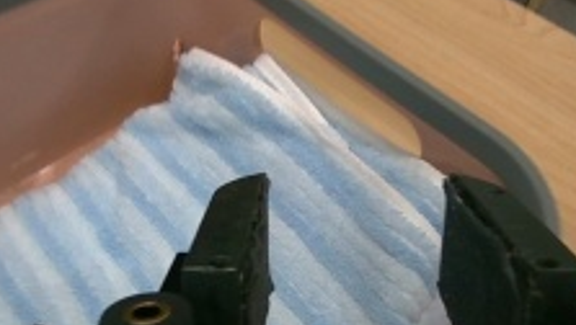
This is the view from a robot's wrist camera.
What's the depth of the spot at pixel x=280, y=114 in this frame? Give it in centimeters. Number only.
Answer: 20.6
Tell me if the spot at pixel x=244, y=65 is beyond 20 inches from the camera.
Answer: No.
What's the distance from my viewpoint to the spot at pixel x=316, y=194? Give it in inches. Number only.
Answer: 7.6
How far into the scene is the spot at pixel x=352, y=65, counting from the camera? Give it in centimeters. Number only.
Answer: 18.9
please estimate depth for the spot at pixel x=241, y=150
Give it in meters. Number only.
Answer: 0.213
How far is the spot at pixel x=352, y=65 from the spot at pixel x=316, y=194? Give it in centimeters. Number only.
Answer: 4.5
